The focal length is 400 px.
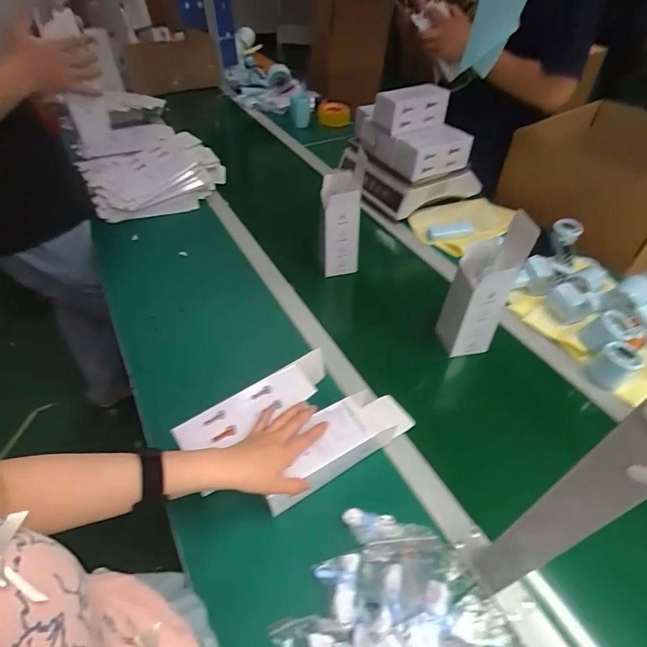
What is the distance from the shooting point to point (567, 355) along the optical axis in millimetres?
724

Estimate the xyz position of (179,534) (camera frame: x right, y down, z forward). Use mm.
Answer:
(-187, 274, 518)

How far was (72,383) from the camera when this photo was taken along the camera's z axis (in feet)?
5.03

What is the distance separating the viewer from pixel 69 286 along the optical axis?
3.211ft

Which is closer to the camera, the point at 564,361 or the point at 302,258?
the point at 564,361

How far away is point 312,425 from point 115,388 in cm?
120.2

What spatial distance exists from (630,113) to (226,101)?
140.3cm

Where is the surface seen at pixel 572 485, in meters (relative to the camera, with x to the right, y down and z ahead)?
(0.186, 0.121, 0.299)

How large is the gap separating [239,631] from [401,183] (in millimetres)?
909

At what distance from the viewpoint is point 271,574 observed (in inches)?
19.59

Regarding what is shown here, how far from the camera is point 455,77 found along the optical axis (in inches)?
40.55

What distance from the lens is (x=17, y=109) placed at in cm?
85.3

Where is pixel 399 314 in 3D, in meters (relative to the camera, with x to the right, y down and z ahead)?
(0.234, -0.029, 1.228)

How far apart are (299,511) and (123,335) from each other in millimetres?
490

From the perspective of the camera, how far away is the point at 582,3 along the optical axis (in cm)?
85.7

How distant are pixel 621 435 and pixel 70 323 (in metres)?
1.64

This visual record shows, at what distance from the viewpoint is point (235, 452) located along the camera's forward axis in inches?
18.15

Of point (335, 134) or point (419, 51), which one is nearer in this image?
point (419, 51)

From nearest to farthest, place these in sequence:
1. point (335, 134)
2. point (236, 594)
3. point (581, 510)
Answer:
point (581, 510) < point (236, 594) < point (335, 134)

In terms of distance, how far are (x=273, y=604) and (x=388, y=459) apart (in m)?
0.23

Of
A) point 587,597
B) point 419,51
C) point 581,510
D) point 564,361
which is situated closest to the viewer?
point 581,510

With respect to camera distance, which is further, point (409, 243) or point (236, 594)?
point (409, 243)

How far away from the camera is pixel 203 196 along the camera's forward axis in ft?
3.58
